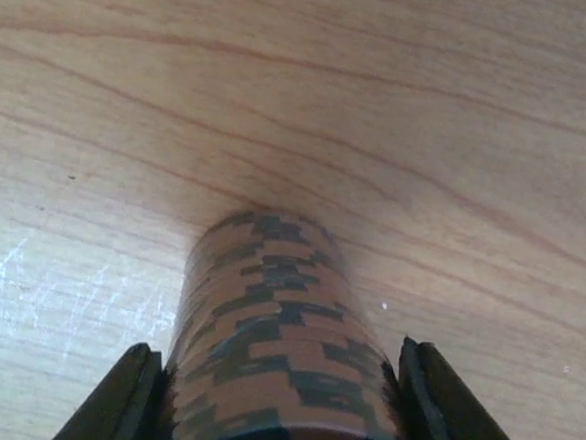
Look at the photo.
<question>Let me know the depth of the spot at pixel (345, 380).</question>
<answer>7.4 cm</answer>
<question>what is distance of the spot at pixel (186, 83) to the camera</question>
<answer>11.3 cm</answer>
<question>Depth estimate for the spot at pixel (535, 135), please.</question>
<answer>12.8 cm</answer>
<question>What is the depth value of the spot at pixel (579, 57)?</question>
<answer>12.2 cm</answer>
<question>Range to the spot at pixel (452, 78)?</question>
<answer>12.0 cm</answer>
<question>how far the spot at pixel (345, 380) from the spot at pixel (513, 61)</question>
<answer>8.6 cm</answer>
<question>Estimate how far from the lens the spot at pixel (149, 90) is.</question>
<answer>11.2 cm</answer>
<question>Estimate, in the real 3D scene, the distance from the spot at pixel (535, 135) to the spot at pixel (452, 78).</question>
<answer>2.6 cm</answer>
